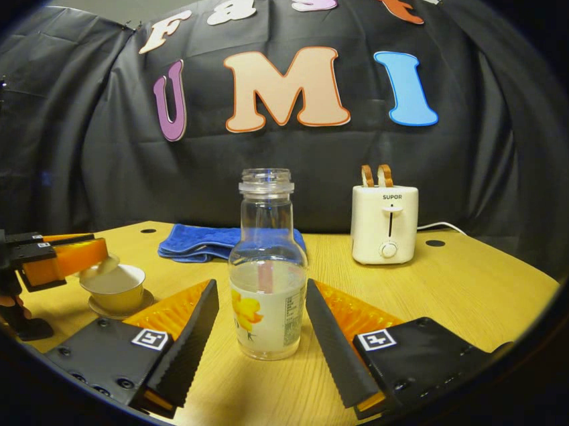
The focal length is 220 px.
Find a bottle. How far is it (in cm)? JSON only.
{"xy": [267, 265], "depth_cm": 12.7}
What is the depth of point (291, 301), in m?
0.127
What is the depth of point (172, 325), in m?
0.082
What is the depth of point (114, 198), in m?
0.820
